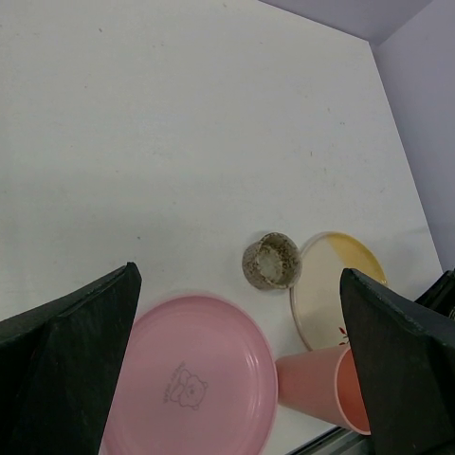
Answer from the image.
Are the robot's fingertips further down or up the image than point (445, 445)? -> Up.
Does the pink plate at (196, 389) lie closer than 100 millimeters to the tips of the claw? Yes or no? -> no
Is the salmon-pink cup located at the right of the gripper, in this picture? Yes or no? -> yes
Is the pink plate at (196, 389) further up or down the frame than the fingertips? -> Down.
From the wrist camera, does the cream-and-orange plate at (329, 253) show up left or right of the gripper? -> Right!
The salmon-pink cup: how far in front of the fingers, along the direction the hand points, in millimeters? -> About 34 millimeters.
